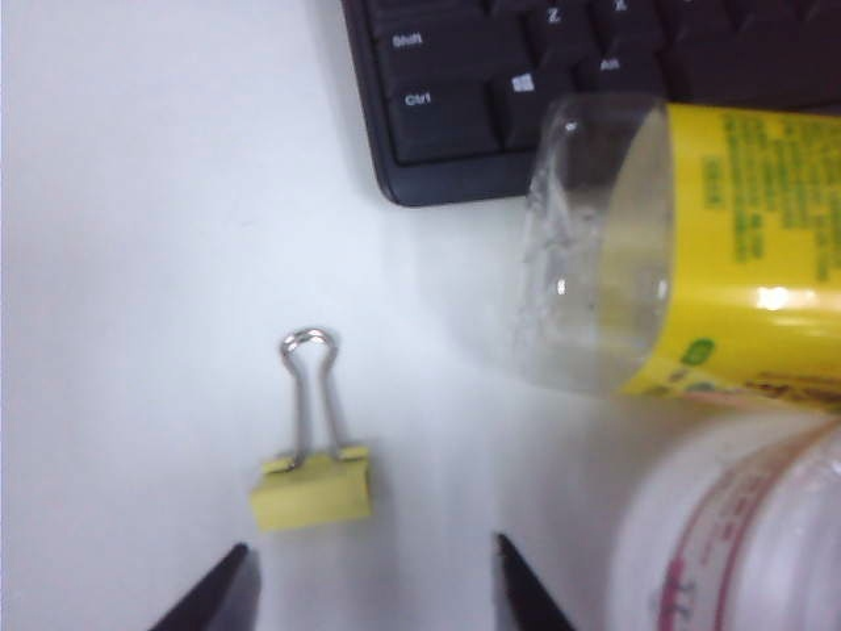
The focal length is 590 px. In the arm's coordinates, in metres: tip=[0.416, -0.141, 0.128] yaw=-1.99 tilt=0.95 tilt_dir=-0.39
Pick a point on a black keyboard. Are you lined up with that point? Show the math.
Black keyboard: at (460, 78)
Where the gripper would land if lowered vertically: (395, 571)
Gap right in the image: about 0.013 m
Gap up in the image: about 0.120 m
Image right, in the arm's axes = (cos(yaw), sin(yaw)) = (cos(-1.99), sin(-1.99)) = (-0.407, -0.913)
Image up, in the arm's axes = (-sin(yaw), cos(yaw)) = (0.913, -0.407)
Move = gap right * image right + gap up * image up = 0.013 * (-0.407, -0.913) + 0.120 * (0.913, -0.407) = (0.104, -0.061) m
Target = tip + move = (0.416, -0.141) + (0.104, -0.061) = (0.520, -0.202) m
Length of the move = sqrt(0.104^2 + (-0.061)^2) = 0.121 m
Lined up (within 0.02 m)? 0.121 >= 0.02, so no
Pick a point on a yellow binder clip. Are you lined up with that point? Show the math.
Yellow binder clip: at (305, 489)
Where the gripper would land if lowered vertically: (395, 571)
Gap right in the image: about -0.020 m
Gap up in the image: about 0.015 m
Image right, in the arm's axes = (cos(yaw), sin(yaw)) = (cos(-1.99), sin(-1.99)) = (-0.407, -0.913)
Image up, in the arm's axes = (-sin(yaw), cos(yaw)) = (0.913, -0.407)
Move = gap right * image right + gap up * image up = -0.020 * (-0.407, -0.913) + 0.015 * (0.913, -0.407) = (0.022, 0.012) m
Target = tip + move = (0.416, -0.141) + (0.022, 0.012) = (0.438, -0.129) m
Length of the move = sqrt(0.022^2 + 0.012^2) = 0.025 m
Lined up (within 0.02 m)? 0.025 >= 0.02, so no
